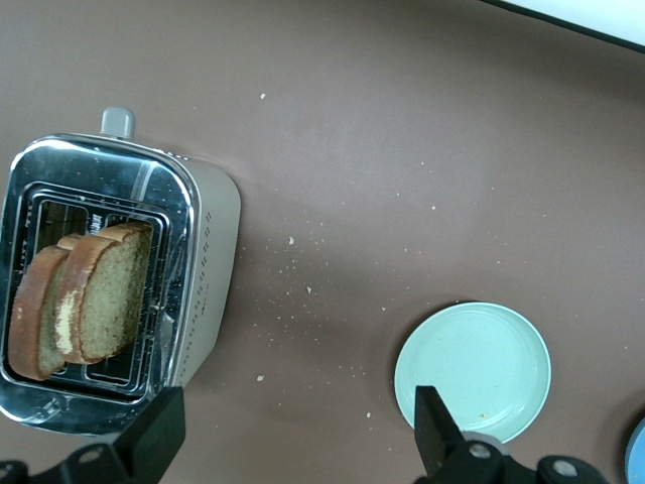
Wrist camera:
(1) please estimate depth for the surface at [213, 24]
Solution: about 45.7 centimeters
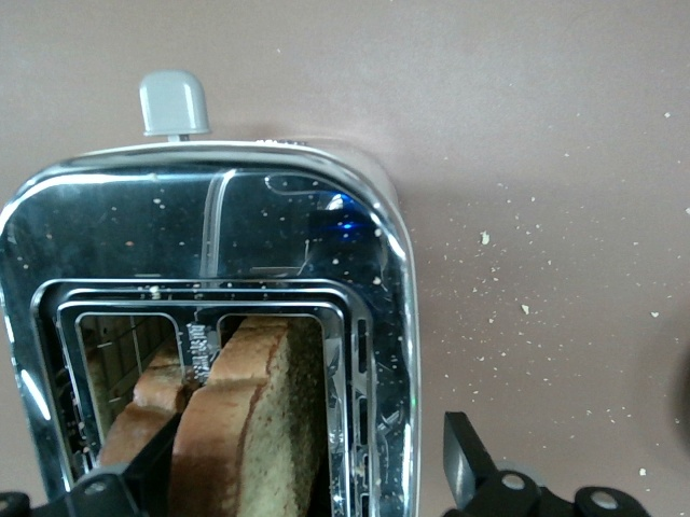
(2) please estimate depth for the surface at [95, 226]
Solution: about 13.4 centimeters
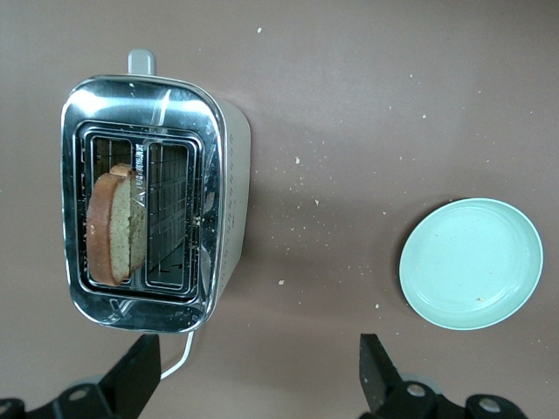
(3) please estimate depth for the surface at [465, 272]
Solution: about 49.8 centimeters
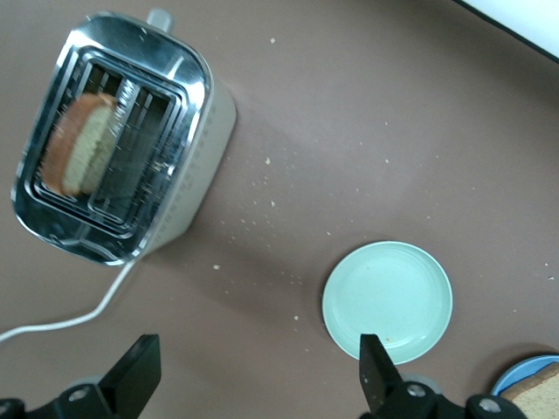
(4) please estimate depth for the surface at [424, 167]
Solution: about 51.7 centimeters
